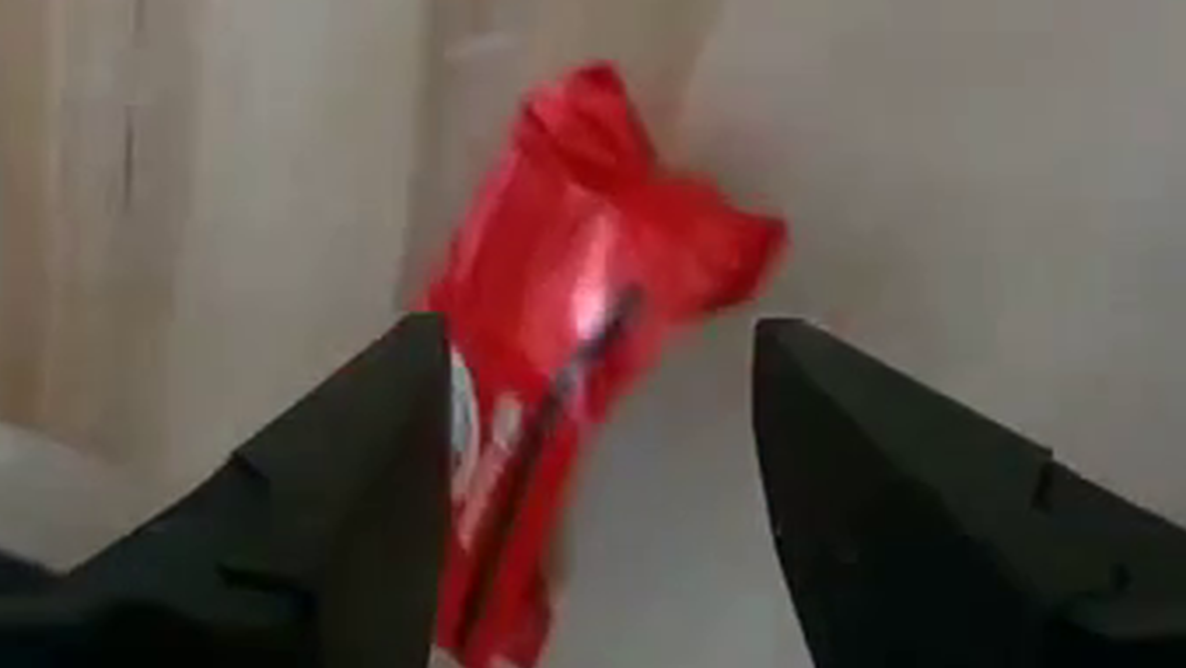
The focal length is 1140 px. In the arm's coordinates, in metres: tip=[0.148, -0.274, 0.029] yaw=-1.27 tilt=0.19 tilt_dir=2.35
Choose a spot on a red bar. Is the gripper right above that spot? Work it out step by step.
Red bar: pixel (565, 351)
Where the gripper would land: (622, 273)
Gap right in the image ≈ -0.006 m
Gap up in the image ≈ -0.010 m
Image right, in the arm's axes = (cos(yaw), sin(yaw)) = (cos(-1.27), sin(-1.27)) = (0.296, -0.955)
Image up, in the arm's axes = (-sin(yaw), cos(yaw)) = (0.955, 0.296)
Move = gap right × image right + gap up × image up = -0.006 × (0.296, -0.955) + (-0.010) × (0.955, 0.296) = (-0.011, 0.003) m
New position = tip + move = (0.148, -0.274) + (-0.011, 0.003) = (0.137, -0.271) m
Length of the move = √((-0.011)² + 0.003²) = 0.011 m
Lined up (within 0.02 m)? 0.011 < 0.02, so yes
